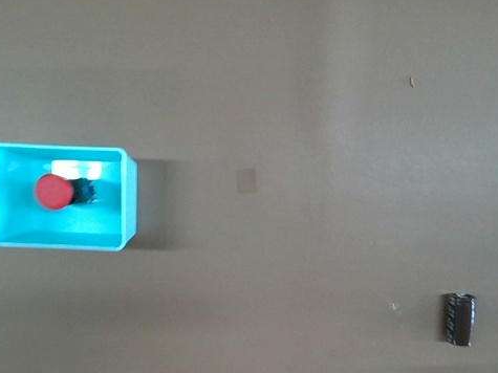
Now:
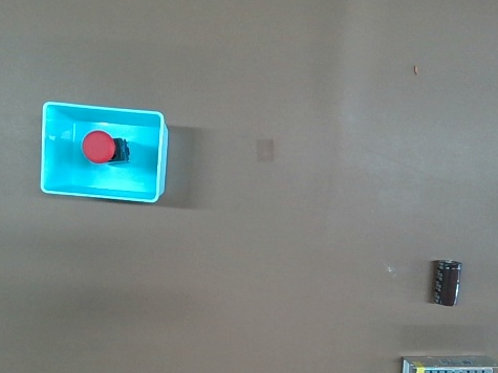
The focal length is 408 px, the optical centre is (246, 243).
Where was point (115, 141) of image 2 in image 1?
[74, 183]
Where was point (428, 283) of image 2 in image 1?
[438, 320]
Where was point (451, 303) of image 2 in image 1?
[465, 341]
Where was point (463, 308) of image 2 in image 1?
[480, 346]
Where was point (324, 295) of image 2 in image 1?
[321, 339]
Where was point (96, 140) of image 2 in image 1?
[50, 185]
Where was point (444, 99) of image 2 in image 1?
[445, 112]
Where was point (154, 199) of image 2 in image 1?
[121, 246]
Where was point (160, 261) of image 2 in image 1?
[136, 310]
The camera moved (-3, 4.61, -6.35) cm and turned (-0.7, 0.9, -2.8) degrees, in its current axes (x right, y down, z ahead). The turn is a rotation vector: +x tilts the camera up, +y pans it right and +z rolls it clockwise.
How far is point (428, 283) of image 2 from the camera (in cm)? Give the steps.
Same point in image 1: (438, 320)
Lens distortion: small
With the camera's turn undone = (438, 320) rotated by (0.7, -0.9, 2.8) degrees = (426, 323)
Disparity in y = 323 - 283 = 40 px
Pixels from centre = 323 - 243 = 80 px
Depth = (focal length · move down - pixels from centre · move ahead) / disparity = (408 · 4.61 - 80 · (-6.35)) / 40 = (1880.88 - (-508)) / 40 = 2388.88 / 40 = 59.7 cm
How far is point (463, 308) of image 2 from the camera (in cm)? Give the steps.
Same point in image 1: (480, 346)
Lens distortion: small
With the camera's turn undone = (480, 346) rotated by (0.7, -0.9, 2.8) degrees = (466, 351)
Disparity in y = 351 - 308 = 43 px
Pixels from centre = 351 - 243 = 108 px
Depth = (focal length · move down - pixels from centre · move ahead) / disparity = (408 · 4.61 - 108 · (-6.35)) / 43 = (1880.88 - (-685.8)) / 43 = 2566.68 / 43 = 59.7 cm
